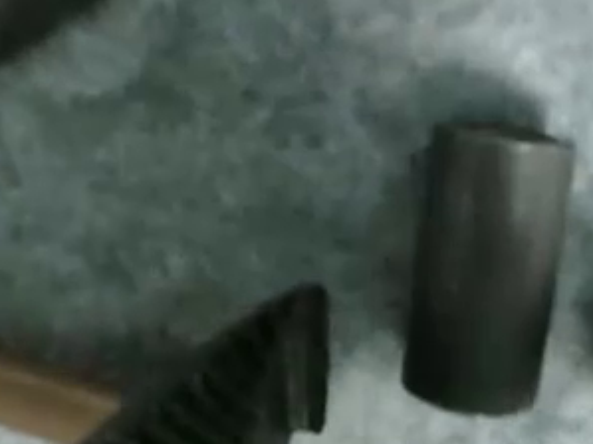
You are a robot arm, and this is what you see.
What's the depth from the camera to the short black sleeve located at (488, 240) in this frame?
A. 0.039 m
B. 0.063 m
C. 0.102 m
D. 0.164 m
C.

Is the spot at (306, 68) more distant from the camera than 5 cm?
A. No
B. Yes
B.

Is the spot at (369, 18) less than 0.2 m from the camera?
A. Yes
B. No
A.

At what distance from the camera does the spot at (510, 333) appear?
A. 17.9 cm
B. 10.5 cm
B.

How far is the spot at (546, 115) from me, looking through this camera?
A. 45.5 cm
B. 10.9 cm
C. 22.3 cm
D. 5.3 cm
B.

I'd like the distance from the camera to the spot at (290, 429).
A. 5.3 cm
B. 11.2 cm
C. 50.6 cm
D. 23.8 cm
B.

